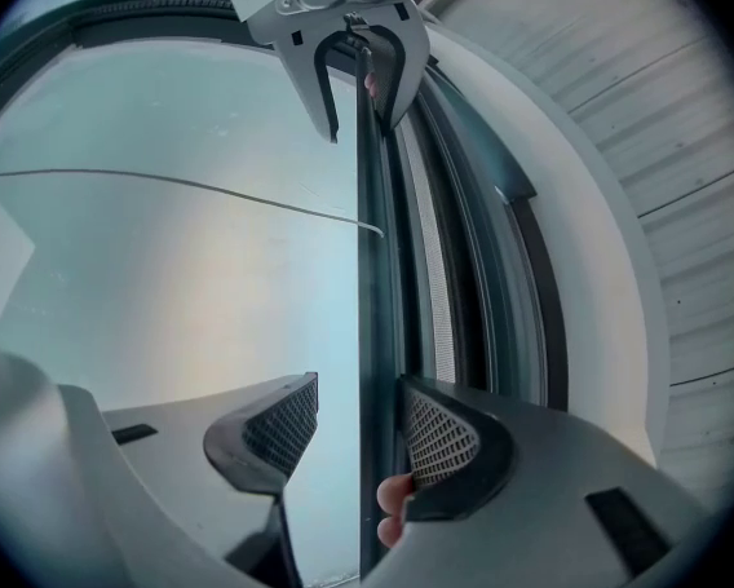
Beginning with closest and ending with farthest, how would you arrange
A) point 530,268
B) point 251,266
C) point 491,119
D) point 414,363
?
point 414,363 < point 251,266 < point 491,119 < point 530,268

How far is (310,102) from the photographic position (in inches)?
4.20

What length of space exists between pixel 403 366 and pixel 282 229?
0.142 m

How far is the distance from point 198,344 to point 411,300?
14.6 centimetres

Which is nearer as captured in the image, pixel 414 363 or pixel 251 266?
pixel 414 363

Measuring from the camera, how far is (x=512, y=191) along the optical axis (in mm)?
610

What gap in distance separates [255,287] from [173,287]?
0.062 meters

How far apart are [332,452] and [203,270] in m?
0.176

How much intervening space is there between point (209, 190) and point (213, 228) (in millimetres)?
37

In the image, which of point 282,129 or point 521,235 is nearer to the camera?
point 282,129

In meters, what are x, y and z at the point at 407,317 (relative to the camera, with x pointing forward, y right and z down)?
(0.108, 0.023, 0.013)

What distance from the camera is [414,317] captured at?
0.356 feet

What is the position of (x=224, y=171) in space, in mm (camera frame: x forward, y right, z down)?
(127, -126, -108)

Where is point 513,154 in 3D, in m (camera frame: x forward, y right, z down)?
(0.469, 0.495, -0.449)

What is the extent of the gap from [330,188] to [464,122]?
47.4 centimetres

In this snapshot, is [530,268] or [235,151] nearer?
[235,151]

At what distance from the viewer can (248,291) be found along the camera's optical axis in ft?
0.430

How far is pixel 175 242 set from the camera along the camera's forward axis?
0.341 feet

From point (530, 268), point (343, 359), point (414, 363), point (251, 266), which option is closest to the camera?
point (414, 363)

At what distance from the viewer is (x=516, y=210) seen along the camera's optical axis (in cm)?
65.2

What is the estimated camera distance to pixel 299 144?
6.91 inches

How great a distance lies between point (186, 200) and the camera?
109mm

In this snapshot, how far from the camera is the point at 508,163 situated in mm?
488
